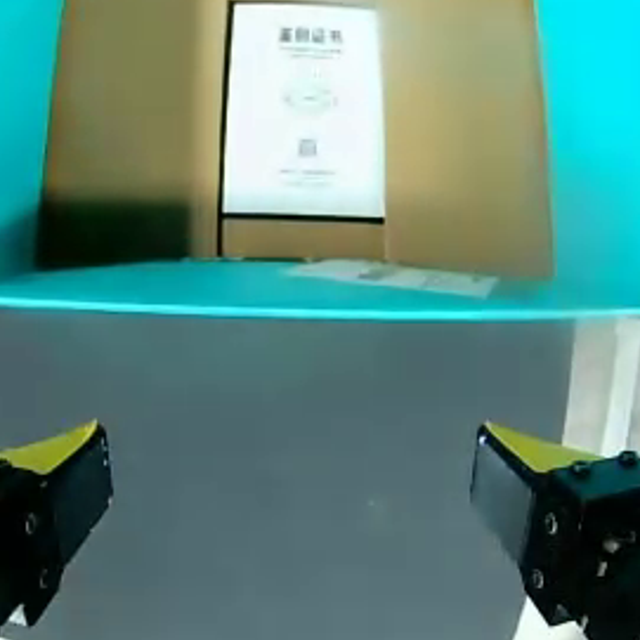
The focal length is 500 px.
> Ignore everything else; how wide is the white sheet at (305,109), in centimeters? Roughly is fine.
Around 11 centimeters across.
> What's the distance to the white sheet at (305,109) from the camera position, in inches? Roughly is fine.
Around 14 inches.
